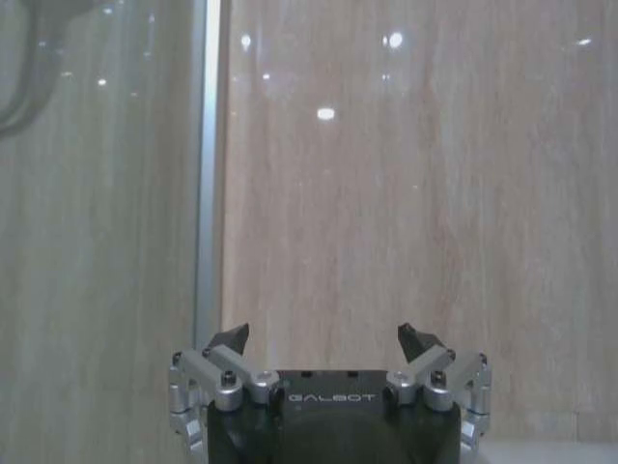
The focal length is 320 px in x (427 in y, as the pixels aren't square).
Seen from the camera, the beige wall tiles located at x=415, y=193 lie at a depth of 50.4 centimeters.
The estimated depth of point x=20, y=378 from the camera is 43.5 centimeters.
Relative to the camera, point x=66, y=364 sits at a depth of 42.3 centimeters.
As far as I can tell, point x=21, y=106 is 48.7 centimeters from the camera.
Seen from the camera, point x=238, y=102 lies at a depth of 51.8 centimeters.
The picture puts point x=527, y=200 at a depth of 50.3 centimeters.
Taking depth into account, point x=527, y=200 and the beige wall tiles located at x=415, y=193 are 18.1 centimeters apart.
